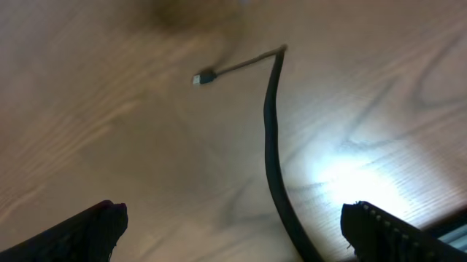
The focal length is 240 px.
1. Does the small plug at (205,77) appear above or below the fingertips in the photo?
above
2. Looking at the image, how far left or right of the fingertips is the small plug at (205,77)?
4.0cm left
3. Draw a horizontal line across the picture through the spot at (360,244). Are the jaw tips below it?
no
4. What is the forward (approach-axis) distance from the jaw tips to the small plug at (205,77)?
~24.5cm
